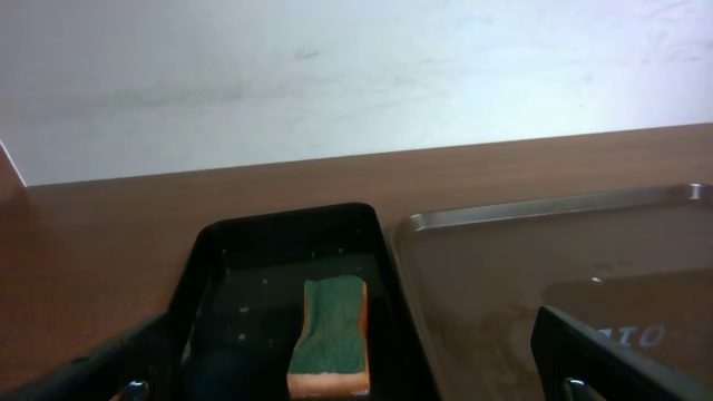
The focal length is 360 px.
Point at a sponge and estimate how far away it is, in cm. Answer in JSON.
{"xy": [328, 372], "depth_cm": 23.8}
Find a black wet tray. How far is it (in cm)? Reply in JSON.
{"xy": [259, 254], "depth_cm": 39.5}
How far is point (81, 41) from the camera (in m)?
0.523
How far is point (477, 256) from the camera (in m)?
0.371
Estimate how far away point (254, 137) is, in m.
0.602
